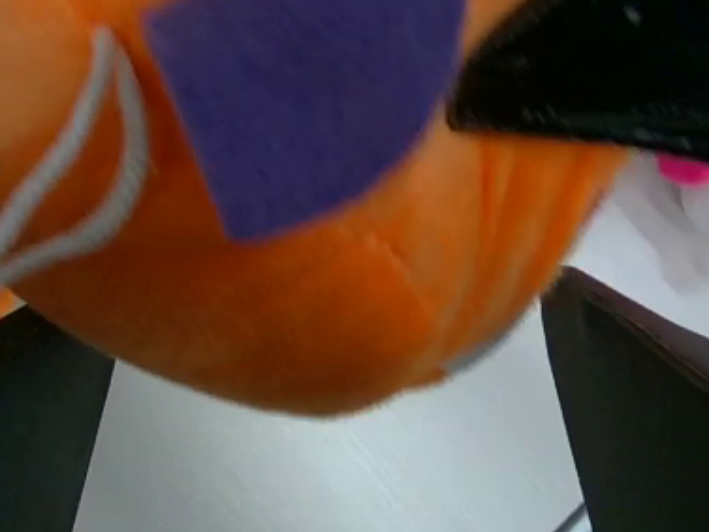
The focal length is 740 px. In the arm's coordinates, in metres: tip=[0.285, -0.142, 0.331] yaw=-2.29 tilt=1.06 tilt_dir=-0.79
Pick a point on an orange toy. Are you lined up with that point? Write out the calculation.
Orange toy: pixel (320, 249)
Where the gripper would land if lowered straight down: (328, 287)
Error right in the image ≈ -0.008 m
Error up in the image ≈ 0.001 m
Image right, in the arm's axes = (cos(yaw), sin(yaw)) = (cos(-2.29), sin(-2.29)) = (-0.659, -0.752)
Image up, in the arm's axes = (-sin(yaw), cos(yaw)) = (0.752, -0.659)
Move = error right * image right + error up * image up = -0.008 * (-0.659, -0.752) + 0.001 * (0.752, -0.659) = (0.006, 0.005) m
Goal = tip + move = (0.285, -0.142) + (0.006, 0.005) = (0.291, -0.137) m
Distance to move = sqrt(0.006^2 + 0.005^2) = 0.008 m
Lined up (within 0.02 m)? 0.008 < 0.02, so yes
